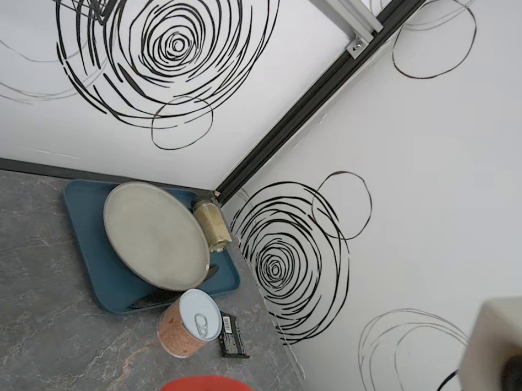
The real-world distance between the teal tray @ (117, 284) and the tan can @ (190, 321) is approximately 11.9 cm.
Out of the teal tray and the grey plate, closest to the camera is the teal tray.
The real width of the grey plate is roughly 20.2 cm.
The tan can @ (190, 321) is approximately 9.5 cm in width.
